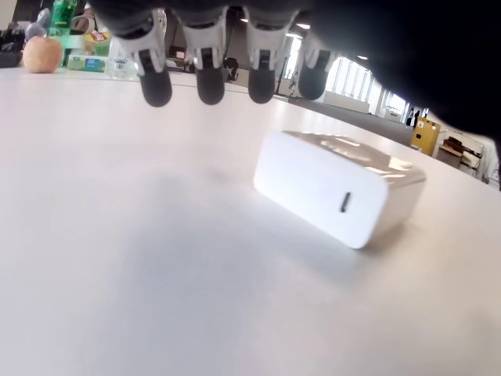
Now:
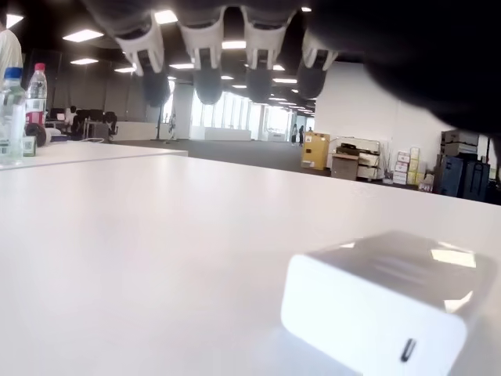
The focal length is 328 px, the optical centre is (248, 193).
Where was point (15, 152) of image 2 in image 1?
[130, 69]
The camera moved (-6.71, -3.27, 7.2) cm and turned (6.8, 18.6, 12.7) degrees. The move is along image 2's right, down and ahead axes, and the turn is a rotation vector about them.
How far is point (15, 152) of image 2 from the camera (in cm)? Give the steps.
Match in image 1: (130, 69)
Lens distortion: too large to triangulate
Depth ≈ 34.3 cm
